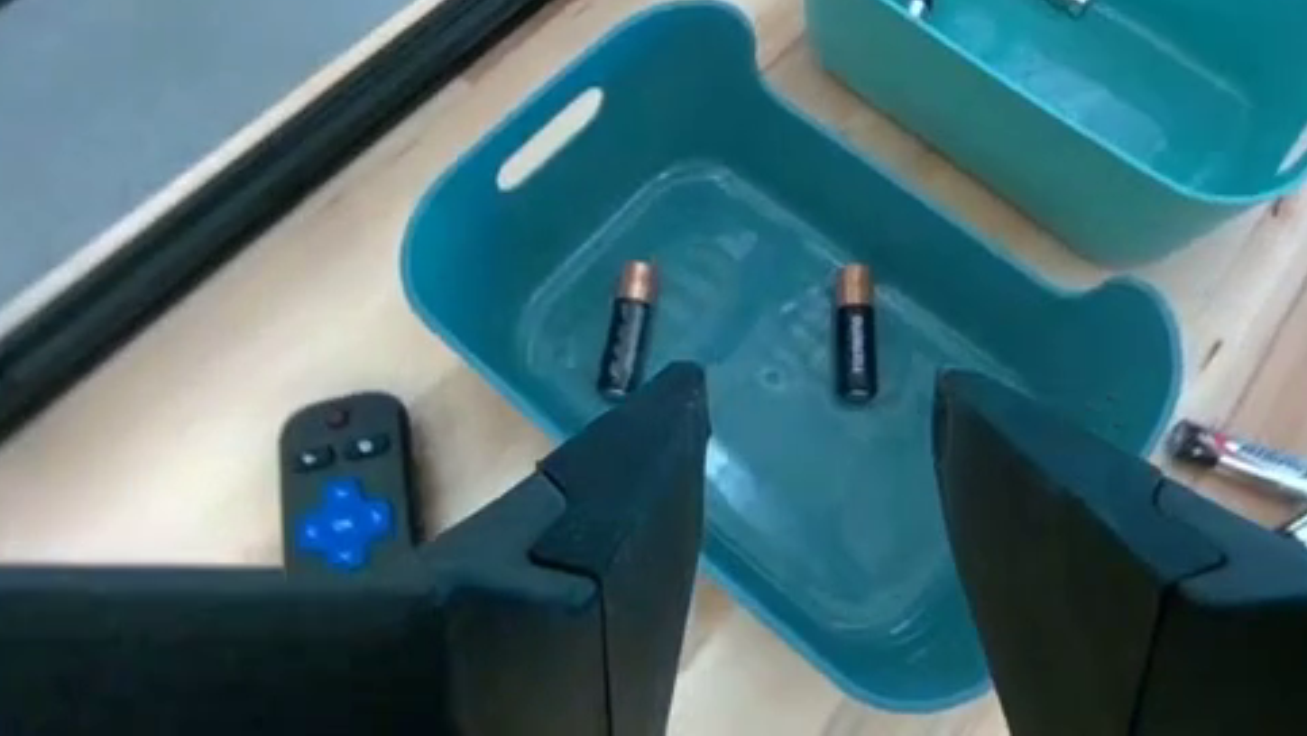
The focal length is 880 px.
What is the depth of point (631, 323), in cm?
30.9
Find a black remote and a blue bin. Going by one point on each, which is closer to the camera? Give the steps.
Black remote: at (350, 531), depth ~ 26.8 cm
Blue bin: at (1145, 115), depth ~ 37.4 cm
Depths: 26.8 < 37.4
Closer to the camera: black remote
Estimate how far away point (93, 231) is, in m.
1.252
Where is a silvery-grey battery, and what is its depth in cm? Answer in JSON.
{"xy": [1275, 469], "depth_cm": 29.9}
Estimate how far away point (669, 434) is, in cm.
8.3
